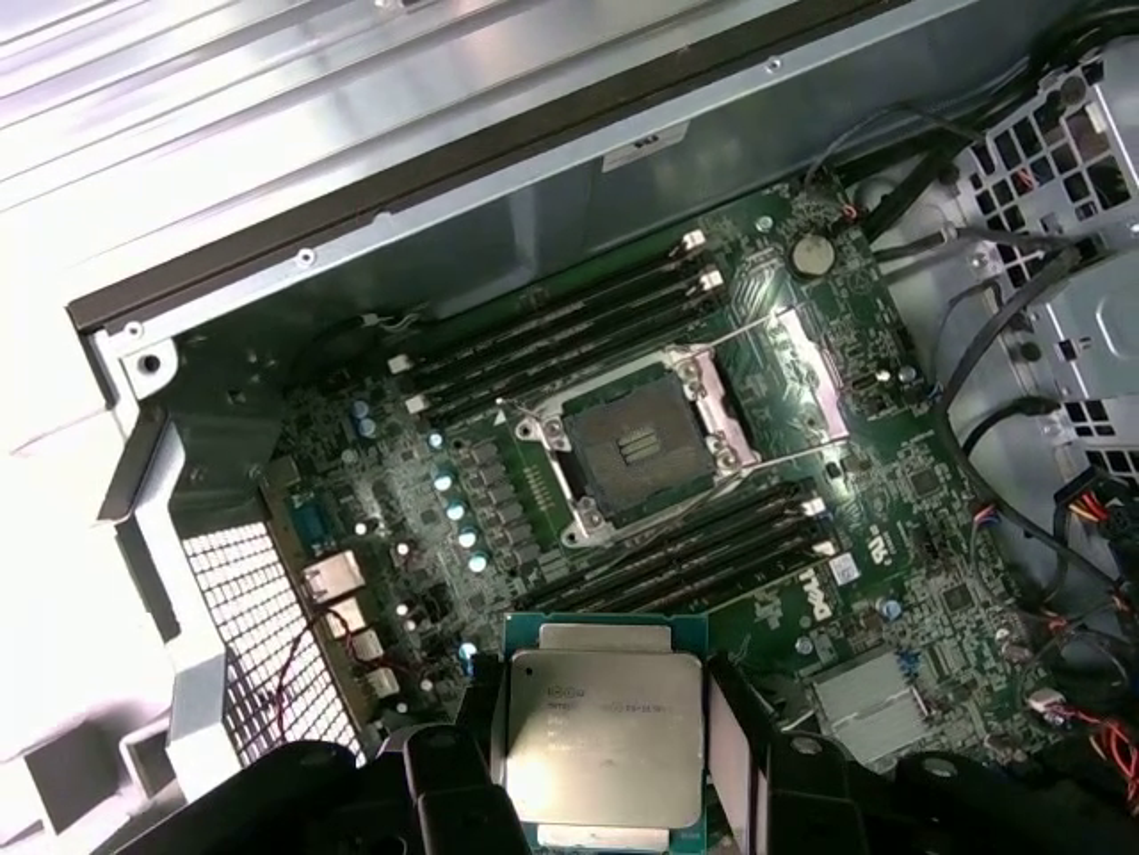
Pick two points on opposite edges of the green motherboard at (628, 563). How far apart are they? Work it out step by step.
Physical size ≈ 28.5 cm
Edges: (384, 648), (946, 454)
Size in the image = √((946 − 384)² + (648 − 454)²) = 595 px
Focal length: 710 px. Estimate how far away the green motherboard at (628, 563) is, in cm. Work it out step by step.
Distance from the camera = focal length × physical size ÷ size in the image = 710 × 28.5 ÷ 595 = 34.0 cm
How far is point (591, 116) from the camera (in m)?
0.19
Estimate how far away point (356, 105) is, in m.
0.37
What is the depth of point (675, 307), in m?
0.34
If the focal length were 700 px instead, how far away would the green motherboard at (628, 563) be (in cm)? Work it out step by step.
Distance from the camera = focal length × physical size ÷ size in the image = 700 × 28.5 ÷ 595 = 33.5 cm
